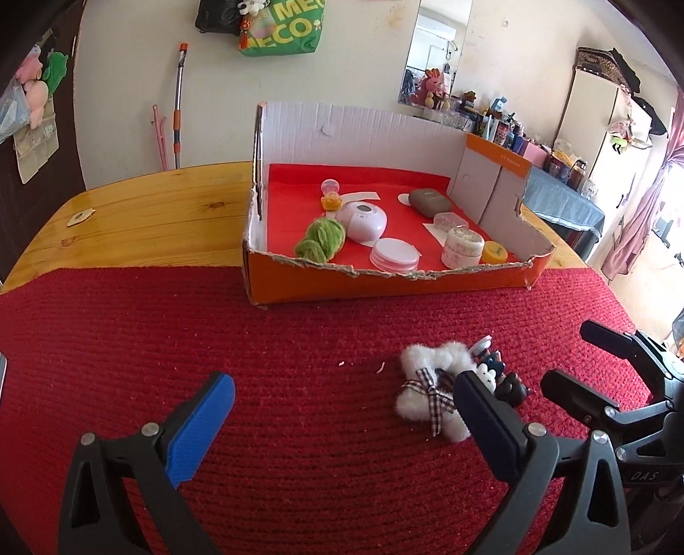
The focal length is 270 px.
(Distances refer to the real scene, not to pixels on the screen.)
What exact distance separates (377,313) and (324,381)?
0.063m

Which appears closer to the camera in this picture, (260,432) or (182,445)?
(182,445)

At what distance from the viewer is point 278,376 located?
13.3 centimetres

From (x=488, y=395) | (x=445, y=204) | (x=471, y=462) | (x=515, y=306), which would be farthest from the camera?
(x=445, y=204)

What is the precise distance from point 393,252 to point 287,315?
3.73 inches

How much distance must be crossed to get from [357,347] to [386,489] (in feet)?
0.276

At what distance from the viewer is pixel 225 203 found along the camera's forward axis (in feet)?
0.909

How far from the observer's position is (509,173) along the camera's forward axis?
9.78 inches

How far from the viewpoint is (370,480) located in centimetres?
9.6

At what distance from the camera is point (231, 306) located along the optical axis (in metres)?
0.164

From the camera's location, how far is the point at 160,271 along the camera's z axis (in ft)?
0.583

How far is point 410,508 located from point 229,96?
137.7 cm

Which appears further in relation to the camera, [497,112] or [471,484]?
[497,112]

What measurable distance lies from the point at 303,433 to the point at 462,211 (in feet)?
1.091

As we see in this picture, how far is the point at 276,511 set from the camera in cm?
8.0

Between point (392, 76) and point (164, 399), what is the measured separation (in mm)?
1433

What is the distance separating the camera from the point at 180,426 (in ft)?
0.202

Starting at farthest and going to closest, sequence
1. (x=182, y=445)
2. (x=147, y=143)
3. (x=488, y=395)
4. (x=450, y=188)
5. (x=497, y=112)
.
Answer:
(x=497, y=112)
(x=147, y=143)
(x=450, y=188)
(x=488, y=395)
(x=182, y=445)

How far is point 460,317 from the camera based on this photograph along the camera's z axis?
7.30 inches

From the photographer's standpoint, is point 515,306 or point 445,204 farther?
point 445,204

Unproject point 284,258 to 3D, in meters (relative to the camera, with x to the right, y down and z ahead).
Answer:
(-0.030, -0.010, 0.137)

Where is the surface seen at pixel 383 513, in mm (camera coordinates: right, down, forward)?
(19, 107, 84)

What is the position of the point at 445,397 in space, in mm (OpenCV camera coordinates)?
(53, 61, 119)
